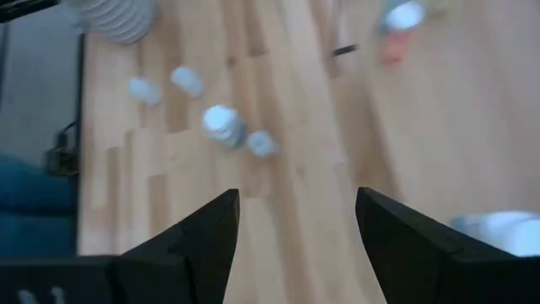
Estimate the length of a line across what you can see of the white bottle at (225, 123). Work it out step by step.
Actual span: about 5.6 cm
Edges: (218, 141), (232, 109)
Span in the image = sqrt((232 - 218)^2 + (141 - 109)^2) = 35 px
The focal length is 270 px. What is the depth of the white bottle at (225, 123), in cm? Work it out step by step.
Depth = focal length * actual span / span in the image = 270 * 5.6 / 35 = 43.2 cm
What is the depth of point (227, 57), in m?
0.534
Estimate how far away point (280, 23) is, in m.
0.531
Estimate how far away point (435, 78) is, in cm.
29.6
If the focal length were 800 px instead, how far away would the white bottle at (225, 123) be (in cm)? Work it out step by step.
Depth = focal length * actual span / span in the image = 800 * 5.6 / 35 = 128.0 cm
